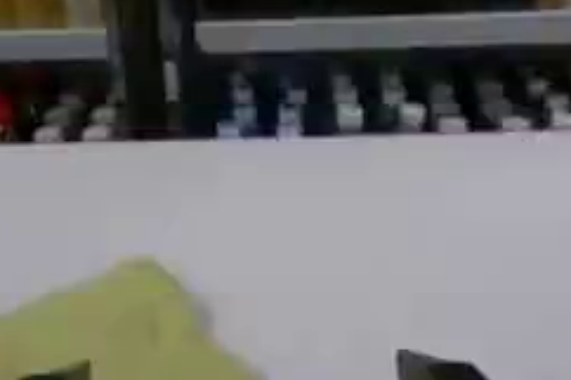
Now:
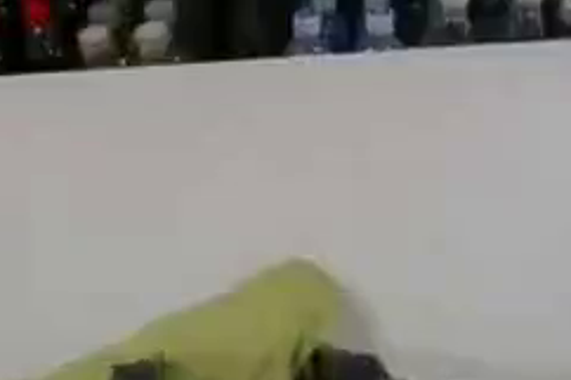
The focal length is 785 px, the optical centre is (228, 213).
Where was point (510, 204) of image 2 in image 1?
[285, 233]
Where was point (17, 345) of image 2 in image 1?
out of view
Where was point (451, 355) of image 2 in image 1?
[219, 312]
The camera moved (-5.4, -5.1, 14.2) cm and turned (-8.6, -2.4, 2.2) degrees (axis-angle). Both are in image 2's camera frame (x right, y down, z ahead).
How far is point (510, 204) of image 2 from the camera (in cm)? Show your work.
Match in image 1: (285, 233)
Lens distortion: small
With the camera's turn undone = (285, 233) rotated by (8.6, 2.4, -2.2) degrees = (317, 112)
Parallax in x = 317 − 510 = -193 px
Pixels from centre = 317 − 228 = 89 px
Depth = (focal length × move right − pixels from centre × move ahead) ÷ parallax = (785 × (-5.4) − 89 × 14.2) ÷ (-193) = (-4239 − 1263.8) ÷ (-193) = -5502.8 ÷ (-193) = 28.5 cm
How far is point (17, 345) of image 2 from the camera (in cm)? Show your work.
Match in image 1: out of view, so can't triangulate
Depth by eye ≈ 25.2 cm
